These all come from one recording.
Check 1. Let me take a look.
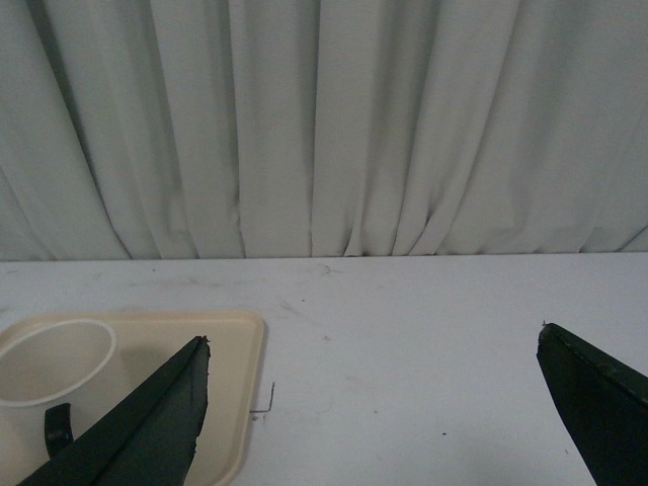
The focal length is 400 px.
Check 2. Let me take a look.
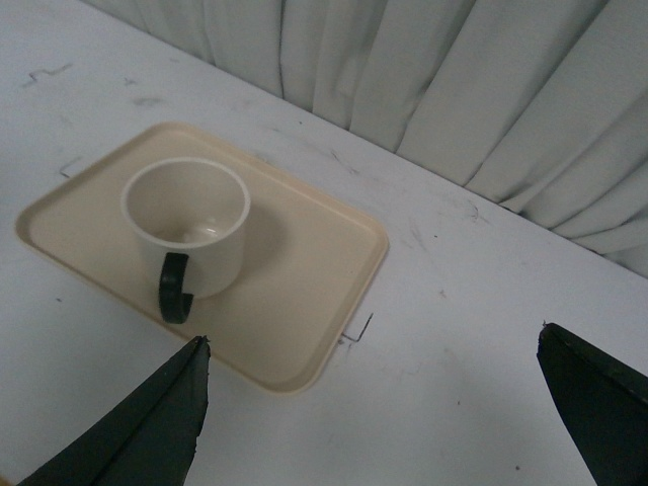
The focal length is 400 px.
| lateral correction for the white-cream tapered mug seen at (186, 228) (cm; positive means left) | 15 |
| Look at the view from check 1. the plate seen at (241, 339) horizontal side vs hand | left |
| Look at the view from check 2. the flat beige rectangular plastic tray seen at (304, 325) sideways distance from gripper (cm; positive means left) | 3 |
